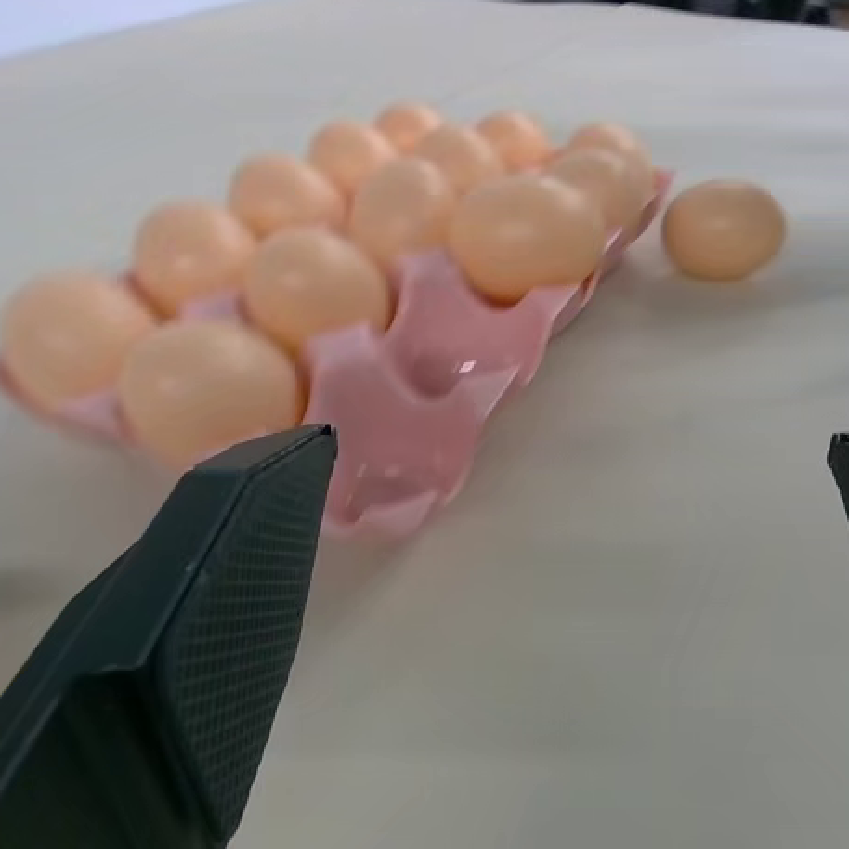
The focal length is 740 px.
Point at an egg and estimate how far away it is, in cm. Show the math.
Position in the image: (526, 231)
Edge pixels: (508, 177), (541, 285)
Apparent span = √((541 - 508)² + (285 - 177)²) = 113 px
Physical span ≈ 3.4 cm
Depth = focal length · physical span / apparent span = 740 · 3.4 / 113 = 22.3 cm
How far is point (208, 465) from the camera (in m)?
0.080
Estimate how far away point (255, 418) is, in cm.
16.2
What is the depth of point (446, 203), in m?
0.219
